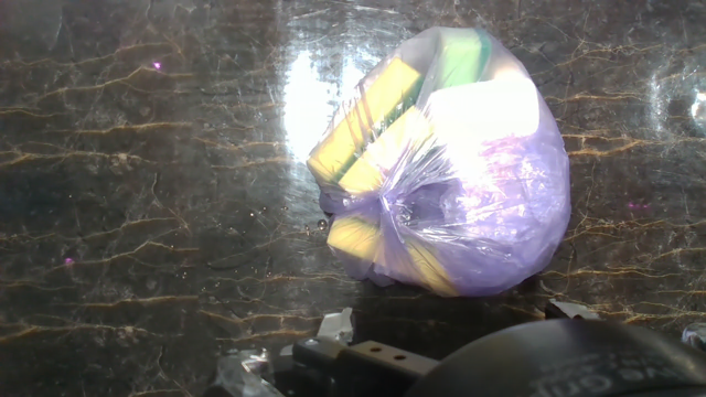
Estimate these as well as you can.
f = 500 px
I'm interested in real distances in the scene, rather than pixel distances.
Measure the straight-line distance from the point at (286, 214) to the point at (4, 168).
242 millimetres

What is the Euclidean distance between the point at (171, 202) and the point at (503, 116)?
280 millimetres

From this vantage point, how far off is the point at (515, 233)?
303 millimetres

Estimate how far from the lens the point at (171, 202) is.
425 millimetres

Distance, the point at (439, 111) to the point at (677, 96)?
245 millimetres

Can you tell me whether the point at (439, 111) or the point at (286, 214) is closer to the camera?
the point at (439, 111)

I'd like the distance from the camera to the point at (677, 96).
420 millimetres

